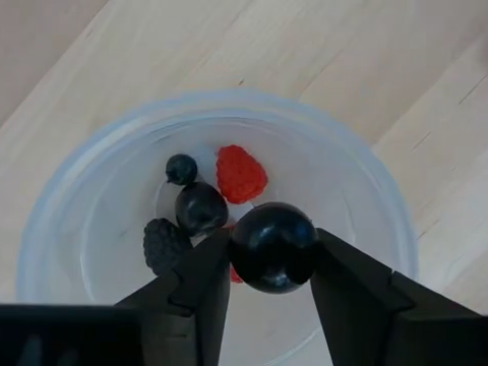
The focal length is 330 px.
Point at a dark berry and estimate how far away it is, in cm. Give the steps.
Pixel: (272, 245)
Endpoints: (265, 292), (281, 202)
Apparent span = √((281 − 265)² + (292 − 202)²) = 91 px
Physical span ≈ 2.6 cm
Distance = focal length × physical span ÷ apparent span = 330 × 2.6 ÷ 91 = 9.4 cm
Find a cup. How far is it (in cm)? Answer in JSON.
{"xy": [58, 220], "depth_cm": 17.5}
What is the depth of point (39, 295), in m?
0.180
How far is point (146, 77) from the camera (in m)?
0.169
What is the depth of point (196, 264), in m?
0.076
